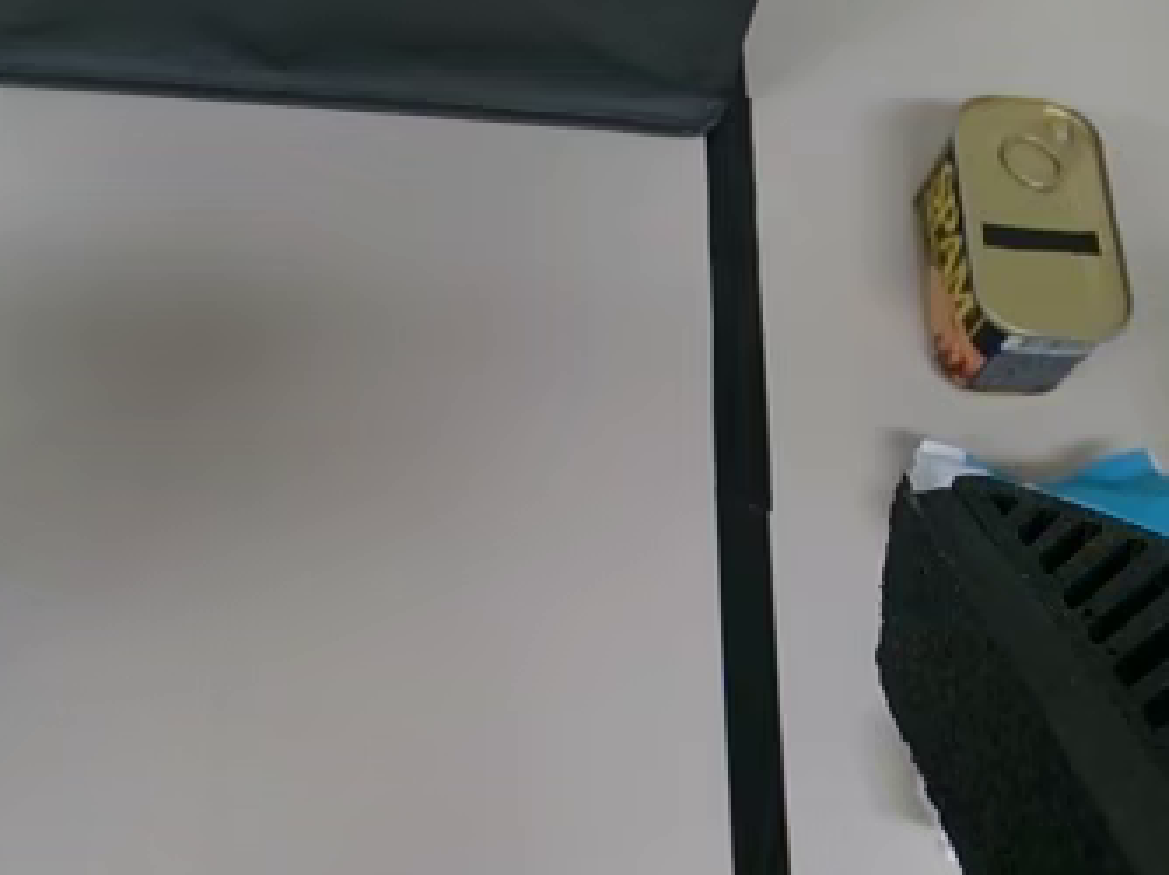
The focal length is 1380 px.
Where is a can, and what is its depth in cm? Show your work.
Pixel: (1027, 292)
Edges: (1008, 100), (1037, 389)
Apparent span = sqrt((1037 - 1008)^2 + (389 - 100)^2) = 290 px
True span ≈ 10.5 cm
Depth = focal length * true span / apparent span = 1380 * 10.5 / 290 = 50.0 cm
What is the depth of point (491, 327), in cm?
49.4
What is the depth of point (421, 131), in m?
0.528
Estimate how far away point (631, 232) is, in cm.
51.6
